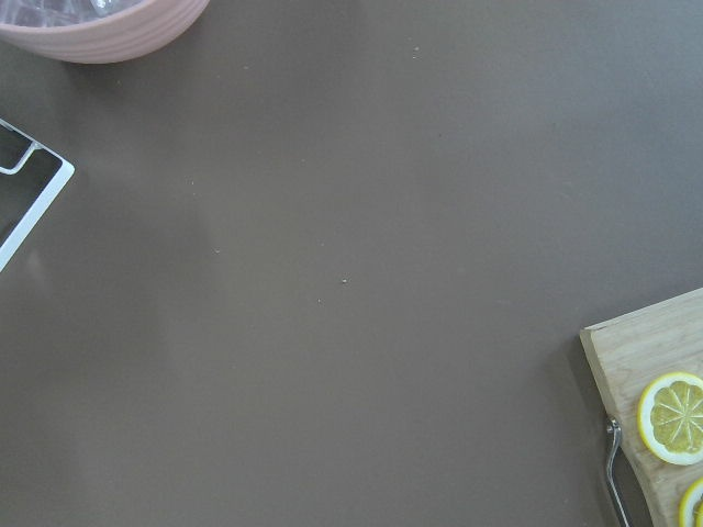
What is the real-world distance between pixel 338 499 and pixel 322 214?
0.627 feet

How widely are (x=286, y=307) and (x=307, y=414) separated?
2.85 inches

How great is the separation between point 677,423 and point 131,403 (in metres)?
0.358

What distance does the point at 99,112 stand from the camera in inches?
14.22

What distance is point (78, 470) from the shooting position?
32.7 cm

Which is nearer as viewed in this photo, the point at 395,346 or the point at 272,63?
the point at 395,346

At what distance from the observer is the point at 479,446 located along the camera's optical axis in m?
0.344

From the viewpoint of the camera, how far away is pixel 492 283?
0.361m

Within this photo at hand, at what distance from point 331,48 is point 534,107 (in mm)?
157

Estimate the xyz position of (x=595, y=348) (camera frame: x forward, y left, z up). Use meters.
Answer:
(0.341, -0.163, -0.055)

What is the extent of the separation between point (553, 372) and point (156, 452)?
271 mm

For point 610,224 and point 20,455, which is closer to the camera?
point 20,455

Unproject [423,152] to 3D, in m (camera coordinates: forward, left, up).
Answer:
(0.371, -0.052, 0.083)

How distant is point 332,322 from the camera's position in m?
0.350

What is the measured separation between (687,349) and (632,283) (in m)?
0.055

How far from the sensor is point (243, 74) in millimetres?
371

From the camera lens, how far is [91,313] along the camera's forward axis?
342mm

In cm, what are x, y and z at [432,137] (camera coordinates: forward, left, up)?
(37.3, -5.9, 9.4)

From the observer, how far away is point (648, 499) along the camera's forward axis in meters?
0.337

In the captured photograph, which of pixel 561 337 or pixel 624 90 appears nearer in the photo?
pixel 561 337

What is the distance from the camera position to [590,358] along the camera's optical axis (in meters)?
0.348
